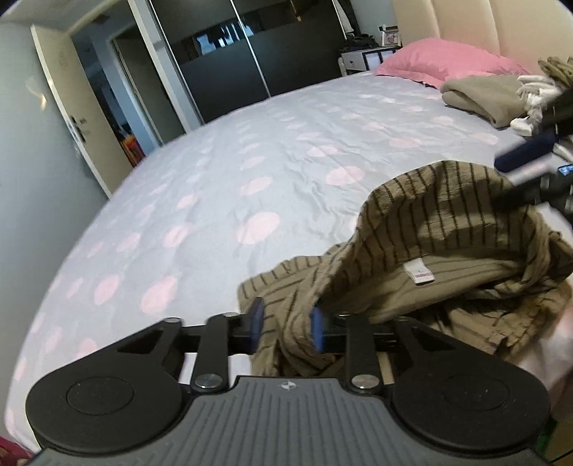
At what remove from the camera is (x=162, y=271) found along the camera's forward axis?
37.6 centimetres

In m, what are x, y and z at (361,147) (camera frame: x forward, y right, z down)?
(0.509, 0.139, -0.179)

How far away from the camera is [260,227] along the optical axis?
395mm

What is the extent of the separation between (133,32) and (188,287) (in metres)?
3.59

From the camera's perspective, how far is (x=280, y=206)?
1.371 feet

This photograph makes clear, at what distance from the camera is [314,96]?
1073mm

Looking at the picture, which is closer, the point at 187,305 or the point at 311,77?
the point at 187,305

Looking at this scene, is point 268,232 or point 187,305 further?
point 268,232

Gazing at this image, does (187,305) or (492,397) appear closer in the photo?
(492,397)

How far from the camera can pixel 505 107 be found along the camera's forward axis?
392mm

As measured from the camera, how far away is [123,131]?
270.2 centimetres

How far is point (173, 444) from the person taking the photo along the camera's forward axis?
3.6 cm

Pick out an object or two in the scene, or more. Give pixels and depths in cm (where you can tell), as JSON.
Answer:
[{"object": "door", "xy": [72, 108]}, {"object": "dark sliding wardrobe", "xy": [251, 54], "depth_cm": 186.8}, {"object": "white neck label", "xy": [419, 272]}, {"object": "pink pillow", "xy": [441, 61], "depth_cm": 75.2}, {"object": "crumpled olive-brown striped garment", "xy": [448, 222]}, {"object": "bed sheet", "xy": [251, 161], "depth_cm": 63.2}]

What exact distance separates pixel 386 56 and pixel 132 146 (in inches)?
116.91

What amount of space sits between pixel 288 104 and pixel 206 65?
1403mm

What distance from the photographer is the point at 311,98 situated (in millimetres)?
1077

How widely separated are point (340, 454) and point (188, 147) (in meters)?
1.22

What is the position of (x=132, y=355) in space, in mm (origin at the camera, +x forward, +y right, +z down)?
(62, -46, 35)
